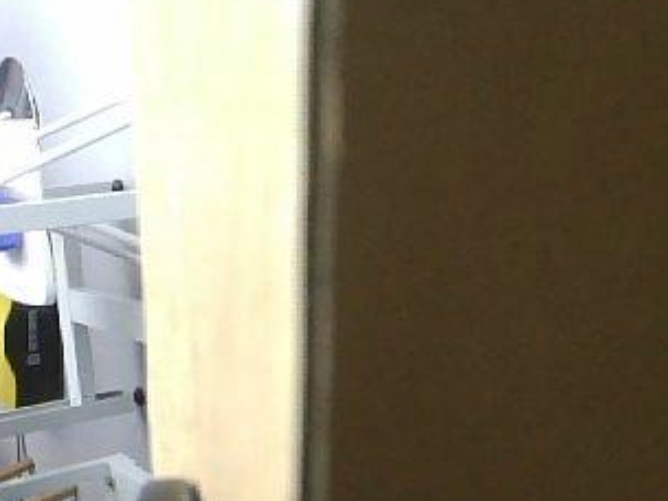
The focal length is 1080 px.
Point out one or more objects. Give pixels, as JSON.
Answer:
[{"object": "board", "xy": [570, 234]}]

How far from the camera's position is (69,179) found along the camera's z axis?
2.769 m

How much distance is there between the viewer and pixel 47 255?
2.892m

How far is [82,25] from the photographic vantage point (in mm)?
2725

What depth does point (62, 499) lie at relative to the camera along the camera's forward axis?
109.70 inches
